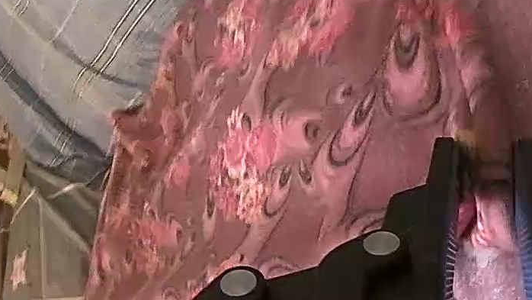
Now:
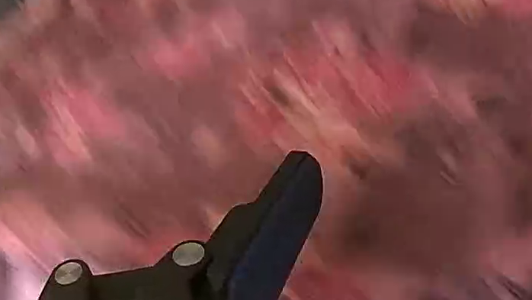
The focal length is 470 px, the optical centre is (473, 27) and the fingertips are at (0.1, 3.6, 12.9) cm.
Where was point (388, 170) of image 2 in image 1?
[282, 206]
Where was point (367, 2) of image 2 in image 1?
[248, 82]
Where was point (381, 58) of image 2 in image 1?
[256, 127]
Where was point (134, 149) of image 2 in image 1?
[176, 244]
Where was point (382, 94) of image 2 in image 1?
[264, 153]
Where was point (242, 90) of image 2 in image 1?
[213, 179]
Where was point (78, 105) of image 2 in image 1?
[146, 228]
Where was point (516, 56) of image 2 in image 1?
[323, 88]
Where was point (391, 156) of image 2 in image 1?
[282, 195]
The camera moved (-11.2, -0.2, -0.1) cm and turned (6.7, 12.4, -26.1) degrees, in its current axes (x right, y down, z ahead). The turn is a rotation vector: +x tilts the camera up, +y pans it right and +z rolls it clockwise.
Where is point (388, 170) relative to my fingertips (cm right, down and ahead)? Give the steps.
Match in image 1: (282, 206)
Lens distortion: too large to triangulate
Estimated depth ≈ 13.7 cm
Right of the camera ≈ -2.6 cm
Down from the camera ≈ 4.3 cm
From the fingertips = (right, down, depth) − fingertips = (-2.6, 4.3, 13.7) − (0.1, 3.6, 12.9) = (-2.7, 0.7, 0.8) cm
Is that point where the fingertips would close? maybe
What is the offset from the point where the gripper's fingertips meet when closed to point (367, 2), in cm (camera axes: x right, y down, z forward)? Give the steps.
Match in image 1: (248, 82)
Lens distortion: too large to triangulate
Estimated depth ≈ 18.3 cm
Right of the camera = (x − centre x) × depth / focal length = (367 − 473) × 18.3 / 470 = -4.1 cm
Down from the camera = (y − centre y) × depth / focal length = (2 − 27) × 18.3 / 470 = -1.0 cm
From the fingertips = (right, down, depth) − fingertips = (-4.1, -1.0, 18.3) − (0.1, 3.6, 12.9) = (-4.2, -4.6, 5.4) cm
Is that point where the fingertips would close? no
